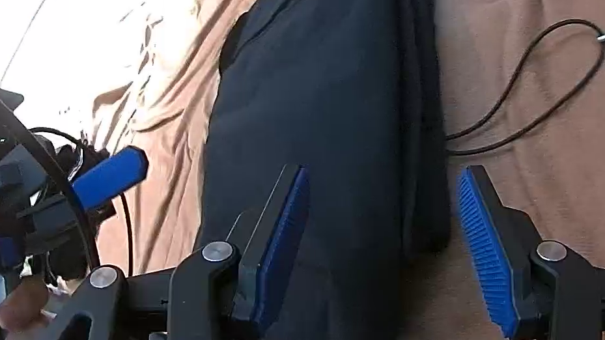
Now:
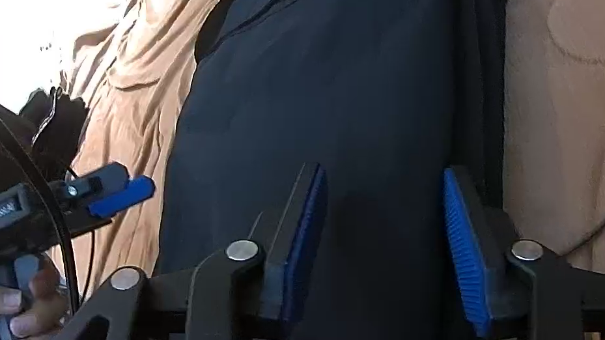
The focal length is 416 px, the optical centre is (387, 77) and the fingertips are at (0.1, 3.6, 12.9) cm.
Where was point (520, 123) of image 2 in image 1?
[449, 55]
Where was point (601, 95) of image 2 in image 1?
[499, 16]
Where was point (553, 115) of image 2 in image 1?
[470, 37]
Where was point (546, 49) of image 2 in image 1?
[463, 2]
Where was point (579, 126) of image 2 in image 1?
[488, 39]
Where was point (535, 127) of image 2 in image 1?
[460, 53]
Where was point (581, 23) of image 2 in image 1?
out of view
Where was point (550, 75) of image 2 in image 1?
[467, 16]
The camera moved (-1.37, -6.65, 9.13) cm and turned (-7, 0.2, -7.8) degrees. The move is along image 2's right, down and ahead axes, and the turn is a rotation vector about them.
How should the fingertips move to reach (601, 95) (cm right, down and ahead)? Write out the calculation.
Same point in image 1: (499, 16)
Lens distortion: large, but it mostly cancels out here
Without the rotation = (499, 16) rotated by (7, -0.2, 7.8) degrees = (511, -21)
Parallax in y = -21 - 95 = -116 px
Pixels from centre = -21 - 77 = -98 px
Depth = (focal length · move down - pixels from centre · move ahead) / parallax = (416 · (-6.65) - (-98) · 9.13) / (-116) = (-2766.4 - (-894.74)) / (-116) = -1871.66 / (-116) = 16.1 cm
Right of the camera ≈ 9.1 cm
Down from the camera ≈ 0.8 cm
Offset = (right, down, depth) - fingertips = (9.1, 0.8, 16.1) - (0.1, 3.6, 12.9) = (9.0, -2.8, 3.2) cm
If I closed now, would that point be between the fingertips? no
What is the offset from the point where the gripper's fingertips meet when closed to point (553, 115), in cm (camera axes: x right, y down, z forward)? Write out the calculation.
Same point in image 1: (470, 37)
Lens distortion: small
Without the rotation = (470, 37) rotated by (7, -0.2, 7.8) degrees = (478, -3)
Parallax in y = -3 - 115 = -118 px
Pixels from centre = -3 - 77 = -80 px
Depth = (focal length · move down - pixels from centre · move ahead) / parallax = (416 · (-6.65) - (-80) · 9.13) / (-118) = (-2766.4 - (-730.4)) / (-118) = -2036 / (-118) = 17.3 cm
Right of the camera ≈ 7.3 cm
Down from the camera ≈ 1.7 cm
Offset = (right, down, depth) - fingertips = (7.3, 1.7, 17.3) - (0.1, 3.6, 12.9) = (7.2, -1.9, 4.4) cm
If I closed now, would that point be between the fingertips? no
